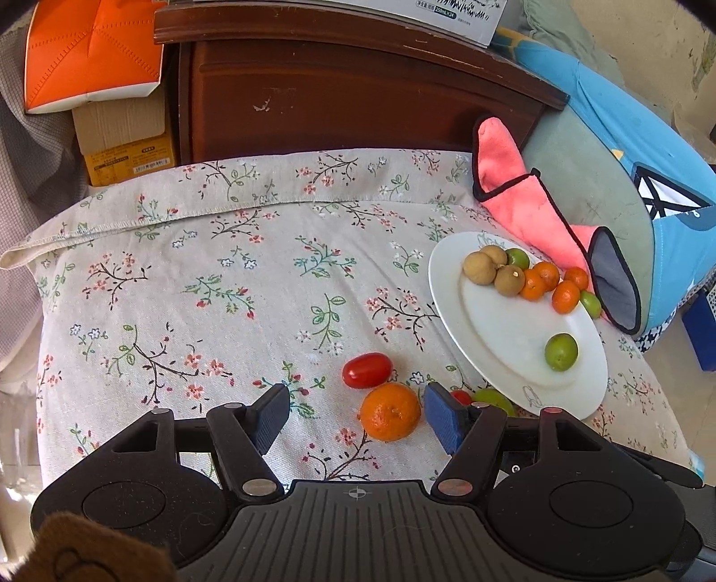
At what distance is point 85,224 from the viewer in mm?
204

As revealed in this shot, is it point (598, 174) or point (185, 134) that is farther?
point (598, 174)

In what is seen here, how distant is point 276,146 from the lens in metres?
0.287

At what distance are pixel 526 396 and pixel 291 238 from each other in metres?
0.217

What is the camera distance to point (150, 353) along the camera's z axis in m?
0.179

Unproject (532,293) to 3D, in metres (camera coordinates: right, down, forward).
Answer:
(0.160, -0.015, 0.280)

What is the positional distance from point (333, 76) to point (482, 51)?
0.544ft

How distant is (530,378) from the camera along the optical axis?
232mm

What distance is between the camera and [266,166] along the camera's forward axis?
0.265 metres

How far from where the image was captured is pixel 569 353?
0.225 meters

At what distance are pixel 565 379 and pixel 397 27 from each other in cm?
33.3

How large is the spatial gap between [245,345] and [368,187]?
20.6 cm

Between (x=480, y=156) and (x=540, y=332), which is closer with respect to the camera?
(x=540, y=332)

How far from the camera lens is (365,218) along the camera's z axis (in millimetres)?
304

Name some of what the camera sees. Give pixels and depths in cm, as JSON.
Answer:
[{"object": "dark wooden cabinet", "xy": [340, 90], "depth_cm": 26.0}, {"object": "floral cloth", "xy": [215, 278], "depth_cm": 22.5}]

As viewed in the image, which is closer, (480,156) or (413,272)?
(413,272)

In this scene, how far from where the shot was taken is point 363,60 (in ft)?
0.784

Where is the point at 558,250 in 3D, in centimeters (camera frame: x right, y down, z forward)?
(24.0, -7.2, 34.8)
